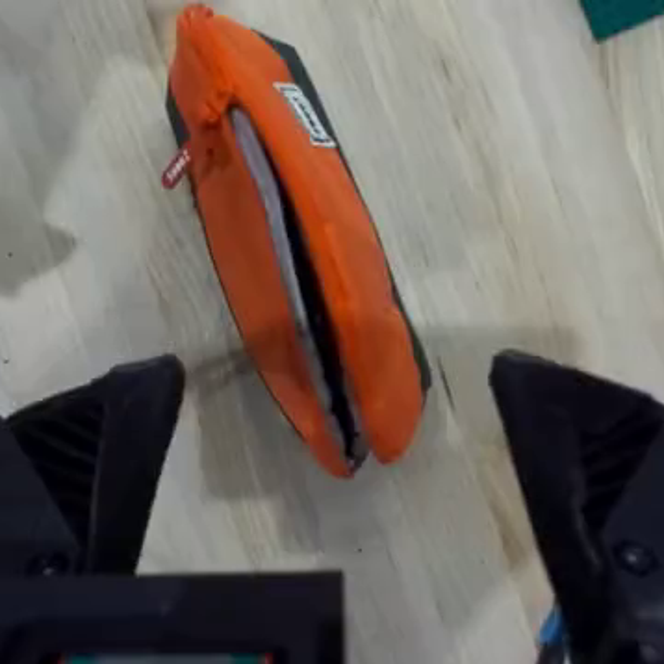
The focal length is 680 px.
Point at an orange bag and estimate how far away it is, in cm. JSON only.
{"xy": [334, 351], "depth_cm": 28.5}
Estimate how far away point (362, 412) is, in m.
0.287
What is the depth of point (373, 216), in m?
0.375
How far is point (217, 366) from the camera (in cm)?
37.5
